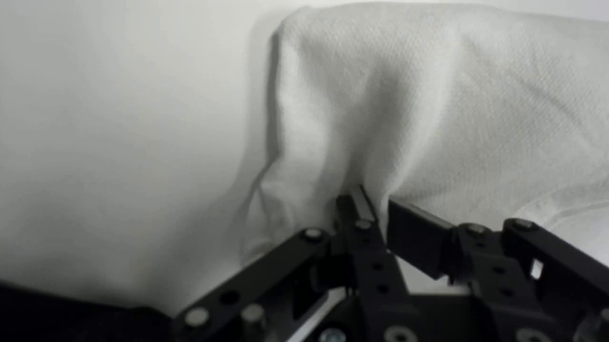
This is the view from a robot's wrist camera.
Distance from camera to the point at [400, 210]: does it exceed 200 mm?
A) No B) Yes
A

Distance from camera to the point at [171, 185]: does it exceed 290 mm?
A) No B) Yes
A

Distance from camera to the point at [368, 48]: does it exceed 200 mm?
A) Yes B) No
B

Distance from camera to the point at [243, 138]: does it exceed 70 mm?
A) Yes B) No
A

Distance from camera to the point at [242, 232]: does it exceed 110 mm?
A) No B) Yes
B

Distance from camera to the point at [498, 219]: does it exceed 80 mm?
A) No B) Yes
B

